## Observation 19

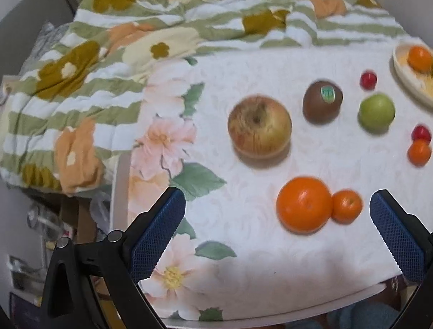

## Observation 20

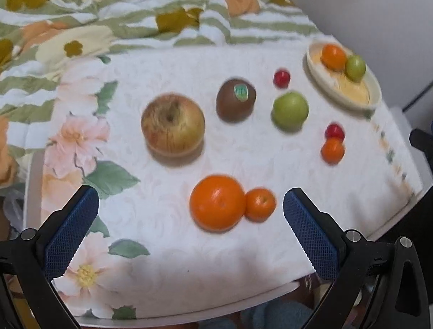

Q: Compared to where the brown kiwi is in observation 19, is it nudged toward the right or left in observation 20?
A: left
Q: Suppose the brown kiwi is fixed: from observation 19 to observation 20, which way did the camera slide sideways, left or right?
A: right
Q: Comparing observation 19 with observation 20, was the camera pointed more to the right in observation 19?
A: no
